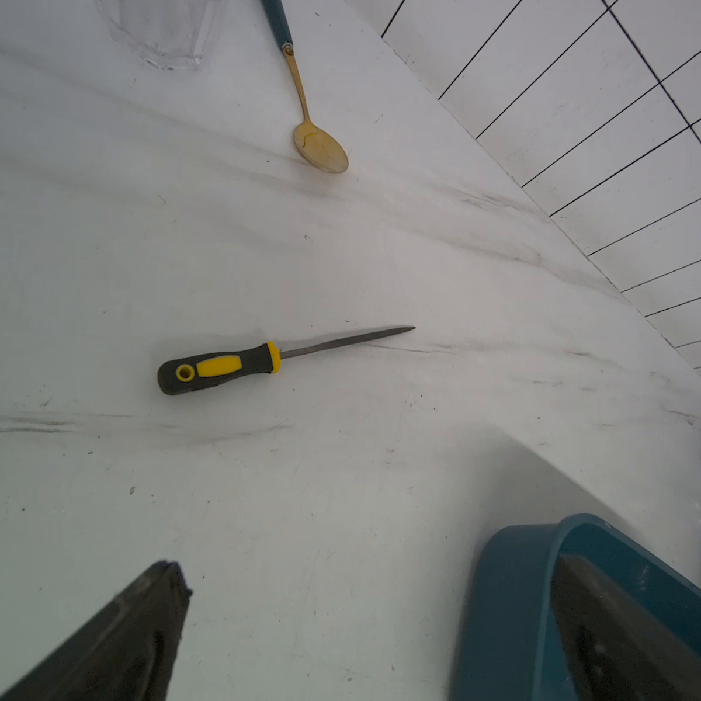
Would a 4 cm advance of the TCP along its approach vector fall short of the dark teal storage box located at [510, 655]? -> Yes
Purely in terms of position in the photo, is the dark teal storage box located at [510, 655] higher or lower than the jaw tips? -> Lower
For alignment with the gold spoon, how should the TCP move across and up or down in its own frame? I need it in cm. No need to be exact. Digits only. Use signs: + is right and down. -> (-3, -8)
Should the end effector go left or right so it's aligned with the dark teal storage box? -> right
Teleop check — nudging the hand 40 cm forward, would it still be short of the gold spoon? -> No
